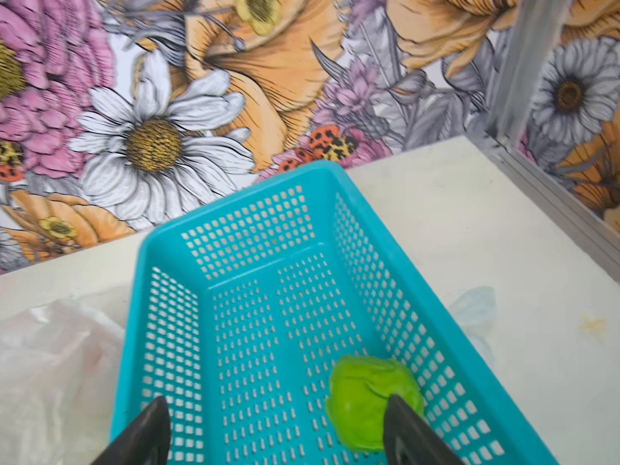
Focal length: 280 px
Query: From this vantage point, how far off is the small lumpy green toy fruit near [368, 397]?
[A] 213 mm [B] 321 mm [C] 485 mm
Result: [A]
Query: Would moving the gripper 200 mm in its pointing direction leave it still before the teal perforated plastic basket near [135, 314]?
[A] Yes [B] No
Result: [B]
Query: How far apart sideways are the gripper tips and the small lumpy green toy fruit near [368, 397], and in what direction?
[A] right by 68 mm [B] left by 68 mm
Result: [A]
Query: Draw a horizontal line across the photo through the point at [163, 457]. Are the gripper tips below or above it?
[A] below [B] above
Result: [B]
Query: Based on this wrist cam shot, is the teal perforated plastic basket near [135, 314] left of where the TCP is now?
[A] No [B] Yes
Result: [B]
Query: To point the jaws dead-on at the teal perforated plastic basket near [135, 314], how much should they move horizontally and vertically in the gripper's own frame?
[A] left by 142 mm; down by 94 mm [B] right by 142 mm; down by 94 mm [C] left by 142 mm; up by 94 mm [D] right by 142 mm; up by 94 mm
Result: [A]
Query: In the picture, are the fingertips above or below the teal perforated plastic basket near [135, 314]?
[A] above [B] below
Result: [B]
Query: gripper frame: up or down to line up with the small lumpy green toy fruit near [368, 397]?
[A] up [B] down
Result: [B]
